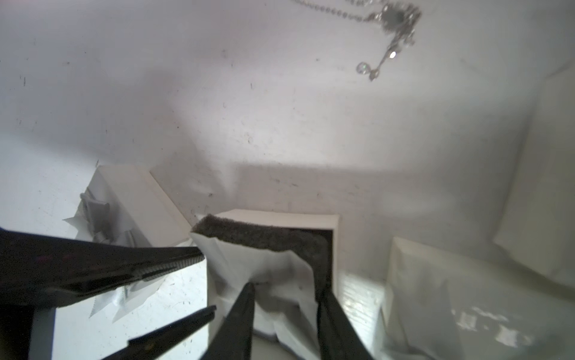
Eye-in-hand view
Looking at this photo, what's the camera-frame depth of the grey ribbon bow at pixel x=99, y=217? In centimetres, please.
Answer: 13.1 cm.
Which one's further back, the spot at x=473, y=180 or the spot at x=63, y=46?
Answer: The spot at x=63, y=46.
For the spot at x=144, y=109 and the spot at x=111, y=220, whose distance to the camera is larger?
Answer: The spot at x=144, y=109.
